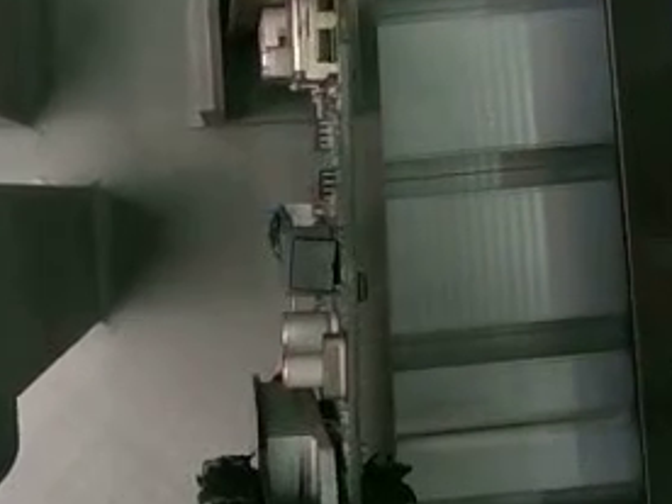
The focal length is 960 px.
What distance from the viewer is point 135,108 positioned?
0.689 feet

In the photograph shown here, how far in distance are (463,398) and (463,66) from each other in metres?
0.076

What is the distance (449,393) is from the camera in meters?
0.226

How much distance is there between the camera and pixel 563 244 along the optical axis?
0.225 m

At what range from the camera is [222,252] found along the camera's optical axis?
21.4 centimetres

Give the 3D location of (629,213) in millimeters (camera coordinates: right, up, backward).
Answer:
(63, 9, -212)

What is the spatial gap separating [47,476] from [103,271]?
49mm

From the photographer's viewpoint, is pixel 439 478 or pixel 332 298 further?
pixel 439 478

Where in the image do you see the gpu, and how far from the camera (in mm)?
[310,259], 153 mm

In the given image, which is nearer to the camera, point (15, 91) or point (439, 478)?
point (15, 91)

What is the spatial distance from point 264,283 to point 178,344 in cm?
2.4

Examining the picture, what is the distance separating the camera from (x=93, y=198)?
0.204m

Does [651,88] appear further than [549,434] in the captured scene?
No

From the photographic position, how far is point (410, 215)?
22.3 cm

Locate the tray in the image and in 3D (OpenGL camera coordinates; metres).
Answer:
(140,346), at (-0.044, -0.021, -0.214)

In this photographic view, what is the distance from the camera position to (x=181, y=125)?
21.1cm

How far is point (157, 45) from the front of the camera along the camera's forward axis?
0.687 feet

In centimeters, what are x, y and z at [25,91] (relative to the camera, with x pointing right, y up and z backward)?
(-6.6, 3.4, -19.8)

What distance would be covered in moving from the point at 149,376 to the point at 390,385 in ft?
0.179
